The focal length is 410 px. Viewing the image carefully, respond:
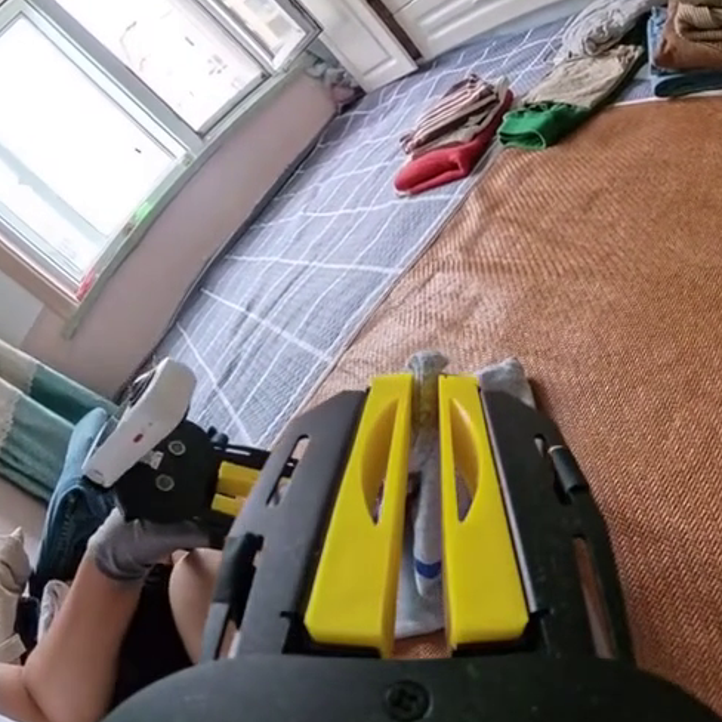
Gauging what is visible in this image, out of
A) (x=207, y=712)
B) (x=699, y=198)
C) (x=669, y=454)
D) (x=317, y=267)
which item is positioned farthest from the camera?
(x=317, y=267)

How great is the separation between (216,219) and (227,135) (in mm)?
465

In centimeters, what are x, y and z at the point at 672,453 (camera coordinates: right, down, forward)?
(23.1, 6.8, 24.7)

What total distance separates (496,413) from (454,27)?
1896 mm

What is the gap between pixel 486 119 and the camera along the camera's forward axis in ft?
2.671

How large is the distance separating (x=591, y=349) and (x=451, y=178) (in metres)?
0.589

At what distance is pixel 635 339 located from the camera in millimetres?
325

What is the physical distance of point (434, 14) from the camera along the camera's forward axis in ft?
4.460

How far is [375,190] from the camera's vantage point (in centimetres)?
112.0

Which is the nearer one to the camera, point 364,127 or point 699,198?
point 699,198

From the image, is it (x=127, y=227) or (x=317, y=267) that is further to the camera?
(x=127, y=227)

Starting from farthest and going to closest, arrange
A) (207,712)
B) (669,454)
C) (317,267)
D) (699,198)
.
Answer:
(317,267) > (699,198) > (669,454) > (207,712)

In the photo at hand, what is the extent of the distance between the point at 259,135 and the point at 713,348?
2397 millimetres

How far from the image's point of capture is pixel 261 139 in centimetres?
213.5

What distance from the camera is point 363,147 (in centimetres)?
154.7

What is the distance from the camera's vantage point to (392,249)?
0.811 meters

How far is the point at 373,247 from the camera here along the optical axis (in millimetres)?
878

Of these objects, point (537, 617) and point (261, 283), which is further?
point (261, 283)

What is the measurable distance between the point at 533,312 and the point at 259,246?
4.667ft

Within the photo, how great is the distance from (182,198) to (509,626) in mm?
2354

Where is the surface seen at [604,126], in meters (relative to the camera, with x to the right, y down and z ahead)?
(0.391, -0.409, 0.560)

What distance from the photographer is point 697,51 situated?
382 mm

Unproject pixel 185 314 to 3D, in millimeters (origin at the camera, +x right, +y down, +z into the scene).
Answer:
(-855, -228, 1955)
